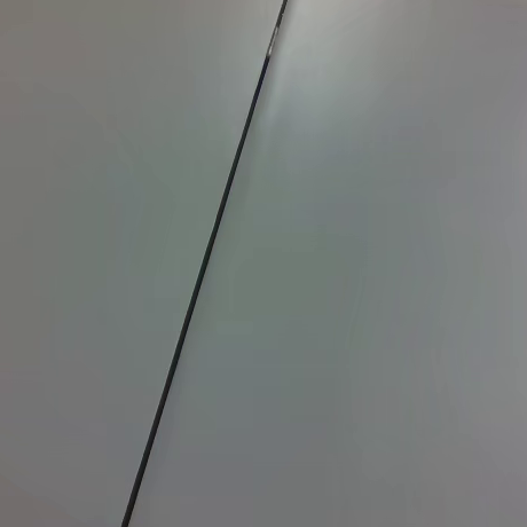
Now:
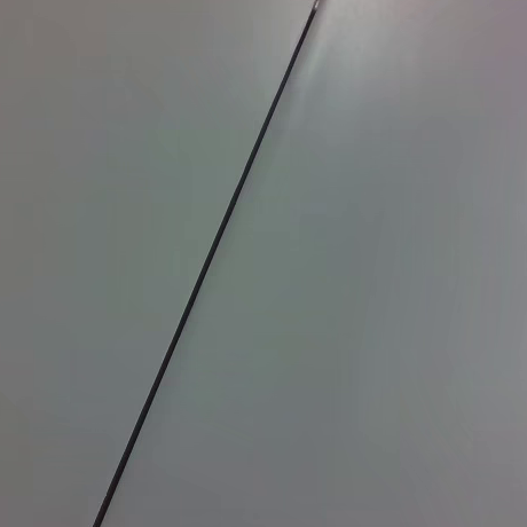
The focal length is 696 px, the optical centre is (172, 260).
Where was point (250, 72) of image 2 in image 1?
[210, 122]
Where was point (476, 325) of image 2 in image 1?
[461, 348]
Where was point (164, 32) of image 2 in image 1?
[122, 93]
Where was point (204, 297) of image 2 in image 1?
[188, 350]
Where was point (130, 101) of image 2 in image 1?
[95, 163]
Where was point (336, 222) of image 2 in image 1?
[311, 260]
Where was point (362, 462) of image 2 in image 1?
[365, 501]
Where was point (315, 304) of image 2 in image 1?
[300, 344]
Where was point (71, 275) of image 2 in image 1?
[52, 344]
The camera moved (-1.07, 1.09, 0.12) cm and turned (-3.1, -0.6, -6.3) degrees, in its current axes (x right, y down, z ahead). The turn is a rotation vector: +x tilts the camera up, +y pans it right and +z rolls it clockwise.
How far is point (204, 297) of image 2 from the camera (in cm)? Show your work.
In image 1: (188, 350)
Lens distortion: small
Corrected for the turn = (188, 350) rotated by (3.1, 0.6, 6.3) degrees = (187, 314)
Disparity in x = 187 - 204 = -17 px
Pixels from centre = 187 - 172 = 15 px
Depth = (focal length * move right - pixels from centre * move ahead) / disparity = (696 * (-1.07) - 15 * 0.12) / (-17) = (-744.72 - 1.8) / (-17) = -746.52 / (-17) = 43.9 cm
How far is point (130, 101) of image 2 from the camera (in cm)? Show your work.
In image 1: (95, 163)
Lens distortion: small
Corrected for the turn = (95, 163) rotated by (3.1, 0.6, 6.3) degrees = (115, 117)
Disparity in y = 117 - 101 = 16 px
Pixels from centre = 117 - 260 = -143 px
Depth = (focal length * move down - pixels from centre * move ahead) / disparity = (696 * 1.09 - (-143) * 0.12) / 16 = (758.64 - (-17.16)) / 16 = 775.8 / 16 = 48.5 cm
